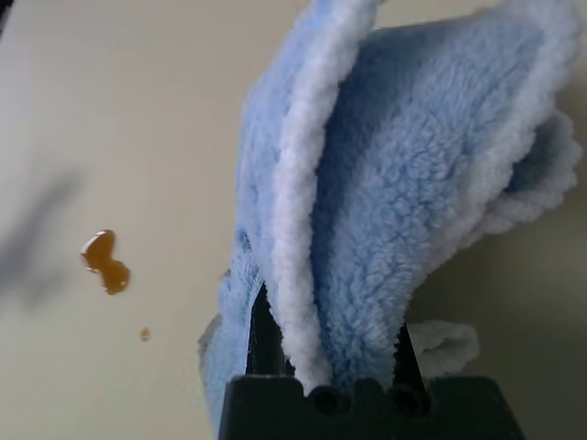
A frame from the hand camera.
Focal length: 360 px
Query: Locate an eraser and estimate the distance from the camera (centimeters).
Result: I can't answer that: there isn't an eraser in the photo.
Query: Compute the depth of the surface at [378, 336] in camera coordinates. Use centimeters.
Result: It's roughly 8.2 centimetres from the lens.
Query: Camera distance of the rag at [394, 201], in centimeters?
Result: Maybe 8.1 centimetres.
